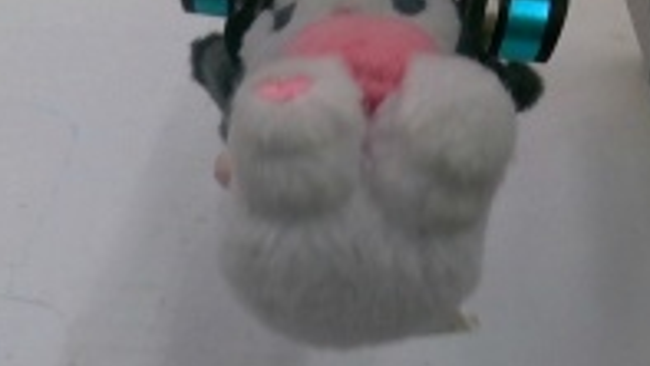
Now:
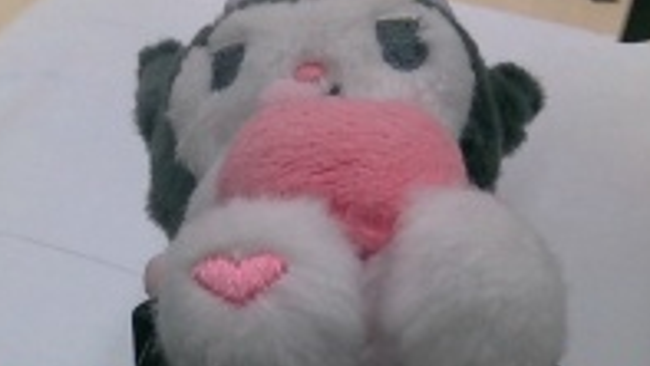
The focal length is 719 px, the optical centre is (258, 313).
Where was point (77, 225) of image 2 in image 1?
out of view
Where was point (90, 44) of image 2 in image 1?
out of view
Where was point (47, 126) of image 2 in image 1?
out of view
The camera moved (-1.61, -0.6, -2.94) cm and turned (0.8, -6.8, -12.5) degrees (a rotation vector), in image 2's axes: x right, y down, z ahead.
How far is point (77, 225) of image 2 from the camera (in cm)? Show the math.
Match in image 1: out of view, so can't triangulate
Depth by eye ~ 37.5 cm
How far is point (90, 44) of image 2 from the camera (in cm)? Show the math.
Match in image 1: out of view, so can't triangulate
Depth by eye ~ 48.0 cm
